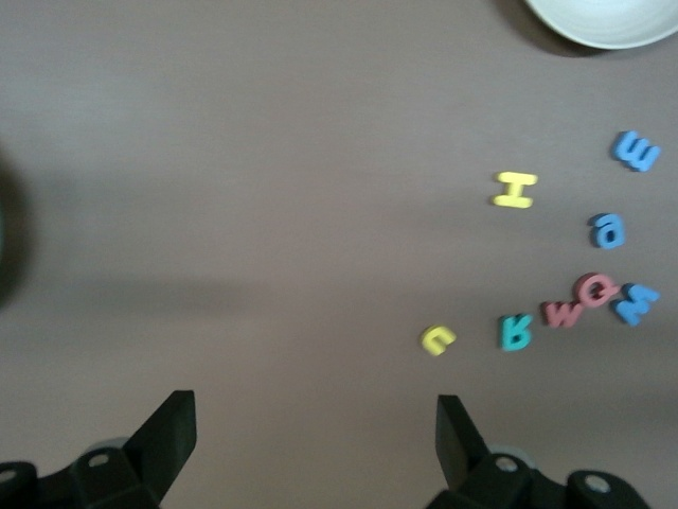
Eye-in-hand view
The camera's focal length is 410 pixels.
> Guess how far the spot at column 606, row 150 is from the lens. Use cm. Answer in a sentence.
It's roughly 36.9 cm from the lens.
> Of the spot at column 351, row 50 and the spot at column 56, row 429, which sits deeper in the scene? Answer in a sentence.
I'd go with the spot at column 56, row 429.
> distance camera the spot at column 48, row 375
Use cm. Tell me briefly.
About 37.0 cm from the camera.
> I'd like the distance from the camera to the spot at column 363, row 192. Use cm. Tell me briefly.
Estimated at 35.8 cm.
> What's the camera depth reading for the spot at column 491, row 210? Use cm. Answer in a sentence.
It's 37.2 cm away.
> Find the distance between the spot at column 413, row 286 and the camera. Use cm. Answer in a sentence.
I'd say 38.2 cm.
> how far away is the spot at column 491, row 210 from the spot at column 606, row 150
Use cm. Answer in a sentence.
My estimate is 11.8 cm.
